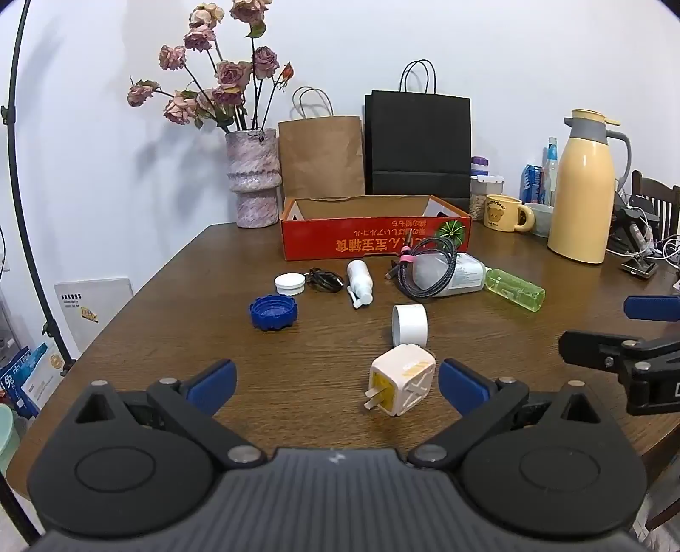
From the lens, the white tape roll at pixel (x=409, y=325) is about 28.0 centimeters away.
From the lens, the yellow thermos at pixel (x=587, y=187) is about 45.5 centimeters away.
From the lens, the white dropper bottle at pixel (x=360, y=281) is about 39.9 centimeters away.
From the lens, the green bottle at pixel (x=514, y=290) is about 36.9 centimeters away.
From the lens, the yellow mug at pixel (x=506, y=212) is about 68.3 centimeters away.
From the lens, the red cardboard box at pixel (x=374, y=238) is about 52.8 centimeters away.
